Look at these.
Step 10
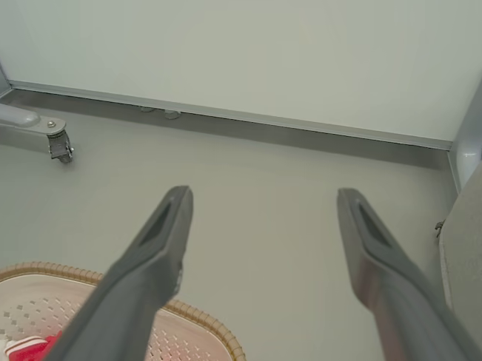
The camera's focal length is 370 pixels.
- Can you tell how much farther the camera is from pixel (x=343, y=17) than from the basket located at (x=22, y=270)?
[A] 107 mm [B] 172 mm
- B
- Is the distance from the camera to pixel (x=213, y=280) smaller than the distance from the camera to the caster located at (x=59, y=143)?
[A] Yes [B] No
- A
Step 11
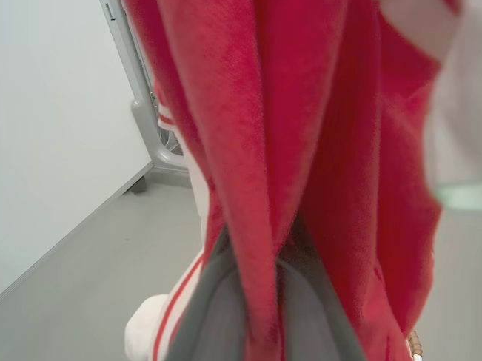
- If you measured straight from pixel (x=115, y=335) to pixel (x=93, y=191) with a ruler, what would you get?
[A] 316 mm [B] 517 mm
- A
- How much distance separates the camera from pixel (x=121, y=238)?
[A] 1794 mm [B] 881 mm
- B
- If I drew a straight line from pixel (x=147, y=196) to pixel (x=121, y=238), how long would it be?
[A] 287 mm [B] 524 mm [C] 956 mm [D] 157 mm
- D
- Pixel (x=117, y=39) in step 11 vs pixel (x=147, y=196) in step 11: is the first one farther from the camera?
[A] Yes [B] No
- B
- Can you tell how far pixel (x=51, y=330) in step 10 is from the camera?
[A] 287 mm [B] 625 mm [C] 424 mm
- C
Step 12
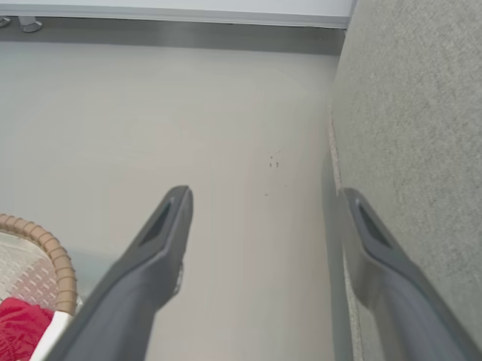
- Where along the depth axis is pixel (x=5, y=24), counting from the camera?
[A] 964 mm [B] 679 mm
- B
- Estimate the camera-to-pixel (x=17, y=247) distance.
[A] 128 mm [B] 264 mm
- B
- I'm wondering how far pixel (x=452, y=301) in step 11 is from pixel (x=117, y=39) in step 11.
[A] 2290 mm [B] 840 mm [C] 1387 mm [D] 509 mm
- B
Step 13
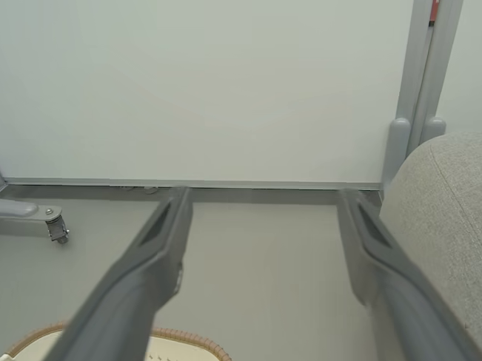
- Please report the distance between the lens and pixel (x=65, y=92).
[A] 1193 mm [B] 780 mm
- B
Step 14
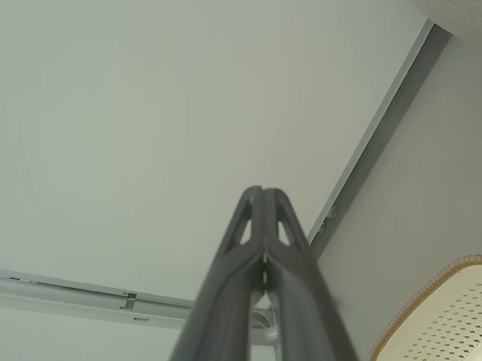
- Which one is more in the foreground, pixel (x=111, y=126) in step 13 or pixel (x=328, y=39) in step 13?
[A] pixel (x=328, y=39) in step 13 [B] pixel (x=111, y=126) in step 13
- A
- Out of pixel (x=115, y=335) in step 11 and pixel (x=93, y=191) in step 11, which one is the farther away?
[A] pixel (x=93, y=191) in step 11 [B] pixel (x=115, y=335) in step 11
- A
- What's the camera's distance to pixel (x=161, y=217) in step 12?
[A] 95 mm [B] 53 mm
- A
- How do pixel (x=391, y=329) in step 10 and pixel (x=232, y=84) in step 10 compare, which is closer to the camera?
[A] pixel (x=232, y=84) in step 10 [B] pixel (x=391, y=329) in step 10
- B
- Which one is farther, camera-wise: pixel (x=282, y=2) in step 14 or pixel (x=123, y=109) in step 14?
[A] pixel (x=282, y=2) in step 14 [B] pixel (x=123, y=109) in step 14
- B
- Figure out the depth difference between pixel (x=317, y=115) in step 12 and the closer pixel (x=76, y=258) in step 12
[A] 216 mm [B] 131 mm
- B
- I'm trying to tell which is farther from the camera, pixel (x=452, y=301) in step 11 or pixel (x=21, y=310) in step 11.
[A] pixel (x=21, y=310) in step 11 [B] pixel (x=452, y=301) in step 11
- A
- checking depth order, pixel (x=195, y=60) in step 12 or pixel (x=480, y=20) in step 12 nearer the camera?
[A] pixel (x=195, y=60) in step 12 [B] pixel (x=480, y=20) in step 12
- B
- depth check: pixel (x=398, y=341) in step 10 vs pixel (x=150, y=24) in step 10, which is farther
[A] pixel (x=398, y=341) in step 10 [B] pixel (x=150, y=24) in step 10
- B
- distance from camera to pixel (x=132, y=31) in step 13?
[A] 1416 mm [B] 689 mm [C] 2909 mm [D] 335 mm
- B
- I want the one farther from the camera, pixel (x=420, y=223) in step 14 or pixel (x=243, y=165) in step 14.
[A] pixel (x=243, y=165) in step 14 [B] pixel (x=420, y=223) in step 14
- A
